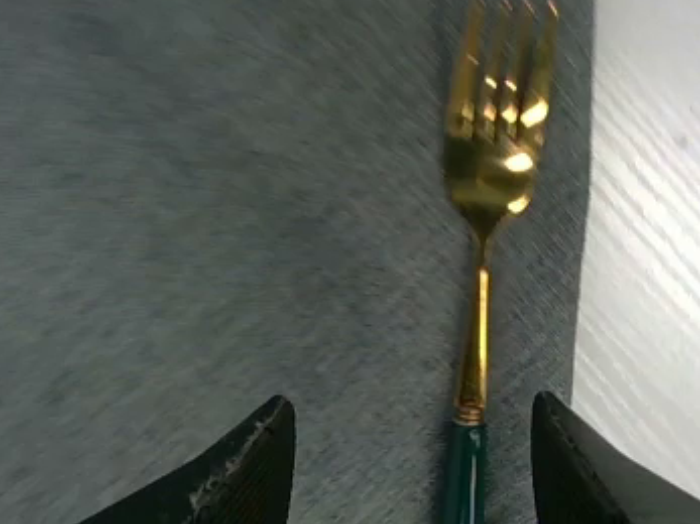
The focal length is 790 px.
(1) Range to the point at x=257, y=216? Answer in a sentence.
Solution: Relative to the camera, the point at x=257, y=216 sits at a depth of 20.8cm.
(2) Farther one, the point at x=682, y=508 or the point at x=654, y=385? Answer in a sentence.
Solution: Of the point at x=682, y=508 and the point at x=654, y=385, the one sitting further away is the point at x=654, y=385.
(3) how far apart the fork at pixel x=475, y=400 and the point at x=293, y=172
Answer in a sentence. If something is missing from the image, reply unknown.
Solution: The point at x=293, y=172 lies at a distance from the fork at pixel x=475, y=400 of about 7.7cm.
